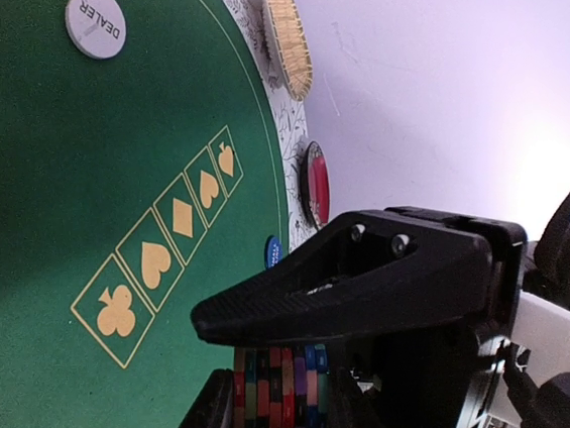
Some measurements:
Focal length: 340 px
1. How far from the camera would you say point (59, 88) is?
14.1 cm.
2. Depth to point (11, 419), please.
9.9 cm.
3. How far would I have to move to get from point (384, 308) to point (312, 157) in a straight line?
50.4 cm.
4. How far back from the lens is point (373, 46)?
59.2 cm.
